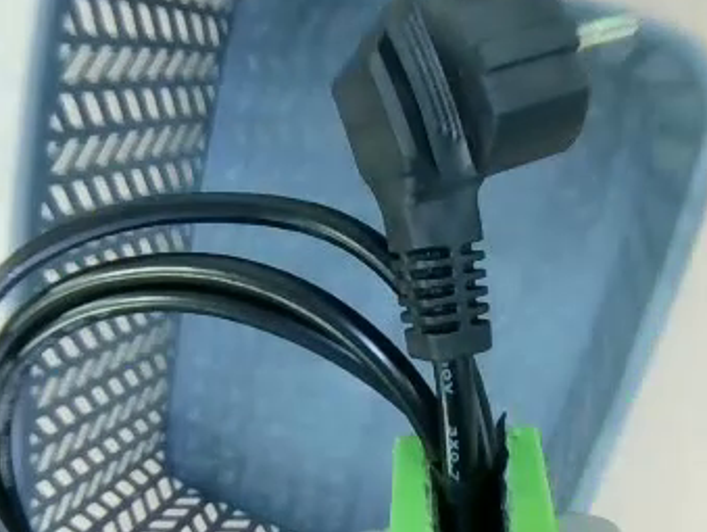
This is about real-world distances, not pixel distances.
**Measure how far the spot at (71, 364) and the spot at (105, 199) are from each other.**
about 7.5 cm

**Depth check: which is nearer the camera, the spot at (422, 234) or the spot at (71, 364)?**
the spot at (422, 234)

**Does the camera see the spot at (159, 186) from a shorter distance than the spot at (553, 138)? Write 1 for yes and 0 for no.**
0

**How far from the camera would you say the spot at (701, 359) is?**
about 31.2 cm

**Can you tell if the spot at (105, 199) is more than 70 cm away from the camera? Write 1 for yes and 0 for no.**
0

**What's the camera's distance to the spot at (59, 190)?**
about 27.8 cm

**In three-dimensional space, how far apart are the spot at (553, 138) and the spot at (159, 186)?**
about 24.9 cm

